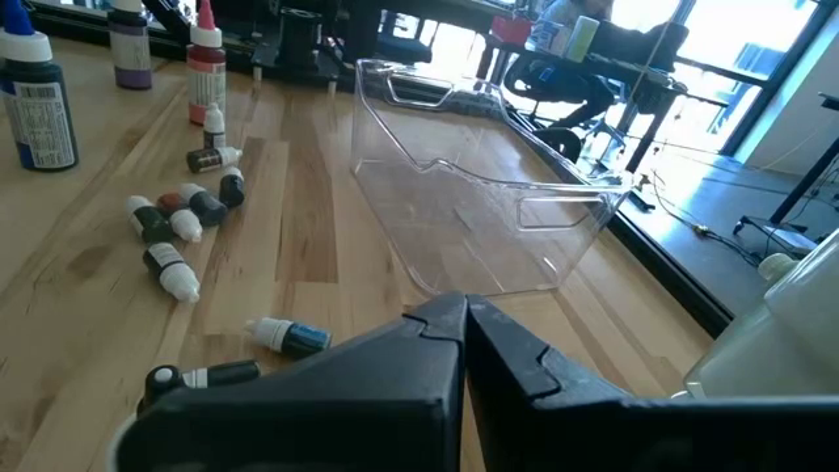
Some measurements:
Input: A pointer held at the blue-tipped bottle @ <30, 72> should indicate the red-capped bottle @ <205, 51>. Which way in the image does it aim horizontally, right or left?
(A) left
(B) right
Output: B
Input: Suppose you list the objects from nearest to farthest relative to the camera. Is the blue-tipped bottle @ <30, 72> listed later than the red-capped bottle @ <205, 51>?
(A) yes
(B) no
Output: B
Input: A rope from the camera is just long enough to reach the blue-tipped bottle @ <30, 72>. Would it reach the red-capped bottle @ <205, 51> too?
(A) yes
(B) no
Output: B
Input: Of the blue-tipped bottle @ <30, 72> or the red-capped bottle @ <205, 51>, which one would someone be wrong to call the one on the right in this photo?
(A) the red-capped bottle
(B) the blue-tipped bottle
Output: B
